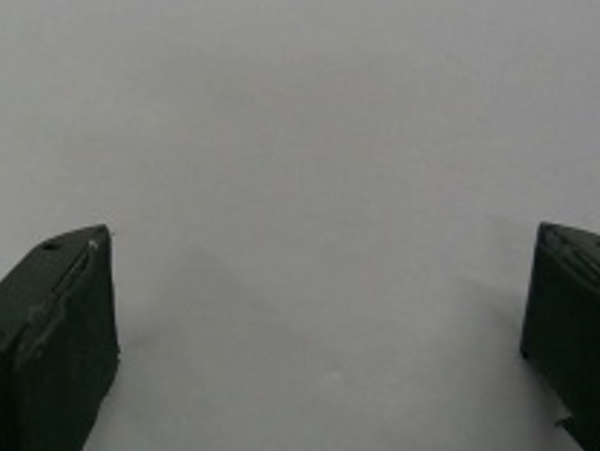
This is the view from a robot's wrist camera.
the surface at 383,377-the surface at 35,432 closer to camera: surface at 35,432
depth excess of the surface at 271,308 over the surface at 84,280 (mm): 35
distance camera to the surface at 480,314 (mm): 113
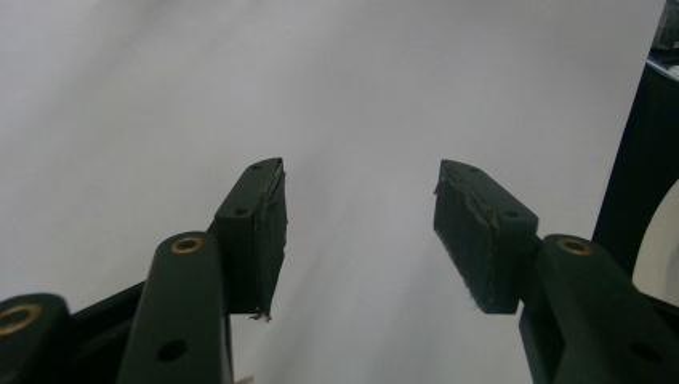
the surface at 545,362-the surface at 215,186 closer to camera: surface at 545,362
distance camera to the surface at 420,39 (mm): 223
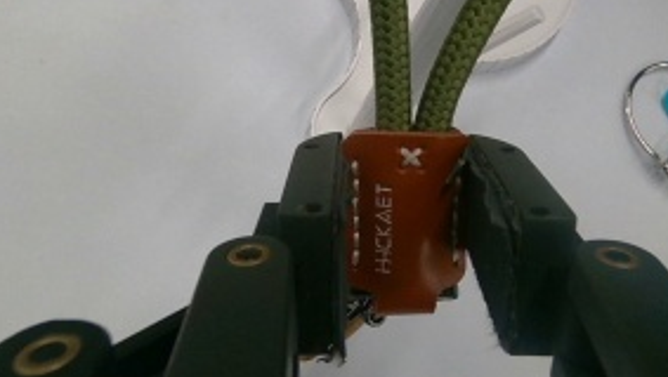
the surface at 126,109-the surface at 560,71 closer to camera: surface at 126,109
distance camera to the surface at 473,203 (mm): 96
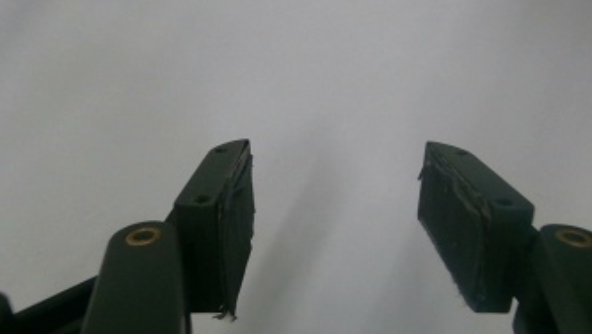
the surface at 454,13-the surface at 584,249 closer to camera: surface at 584,249
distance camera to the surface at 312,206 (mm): 156
